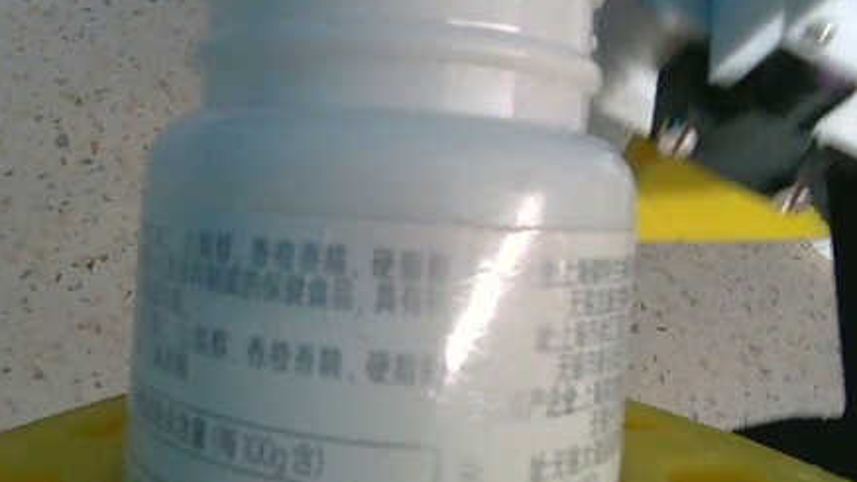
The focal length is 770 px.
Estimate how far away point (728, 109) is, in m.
0.112
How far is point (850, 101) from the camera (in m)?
0.102
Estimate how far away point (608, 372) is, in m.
0.062
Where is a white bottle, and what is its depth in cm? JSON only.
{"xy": [384, 286], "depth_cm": 5.4}
